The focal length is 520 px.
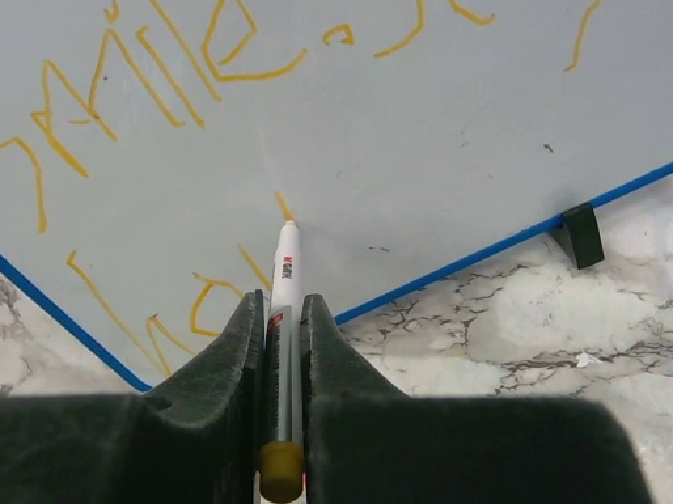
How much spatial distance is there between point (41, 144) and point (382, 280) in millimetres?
158

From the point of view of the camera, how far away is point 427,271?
0.253m

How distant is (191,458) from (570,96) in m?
0.214

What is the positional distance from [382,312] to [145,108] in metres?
0.155

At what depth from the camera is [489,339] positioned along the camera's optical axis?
0.824ft

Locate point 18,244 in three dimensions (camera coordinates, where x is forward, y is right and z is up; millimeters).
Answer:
(201, -129, 3)

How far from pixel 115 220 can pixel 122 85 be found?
0.184 feet

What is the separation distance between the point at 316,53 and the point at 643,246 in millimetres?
179

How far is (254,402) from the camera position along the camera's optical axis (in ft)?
0.305

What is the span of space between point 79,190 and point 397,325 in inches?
6.41

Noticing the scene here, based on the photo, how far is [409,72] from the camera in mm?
196

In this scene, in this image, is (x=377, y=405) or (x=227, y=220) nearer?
(x=377, y=405)

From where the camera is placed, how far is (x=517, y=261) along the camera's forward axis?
26.3 centimetres

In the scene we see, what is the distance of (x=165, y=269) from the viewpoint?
8.80 inches

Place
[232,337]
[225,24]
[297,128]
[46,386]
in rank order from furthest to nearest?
[46,386], [297,128], [225,24], [232,337]

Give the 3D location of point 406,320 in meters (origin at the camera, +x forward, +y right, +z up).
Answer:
(0.268, 0.036, -0.035)

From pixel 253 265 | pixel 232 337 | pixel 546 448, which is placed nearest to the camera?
pixel 546 448

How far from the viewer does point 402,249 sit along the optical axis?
24.3cm

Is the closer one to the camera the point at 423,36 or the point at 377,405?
the point at 377,405

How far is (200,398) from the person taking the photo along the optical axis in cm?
7.8

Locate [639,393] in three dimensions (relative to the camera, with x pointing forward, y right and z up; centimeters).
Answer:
(22.4, 12.9, -6.0)

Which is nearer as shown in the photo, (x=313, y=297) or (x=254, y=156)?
(x=313, y=297)

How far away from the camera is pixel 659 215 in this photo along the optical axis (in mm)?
251
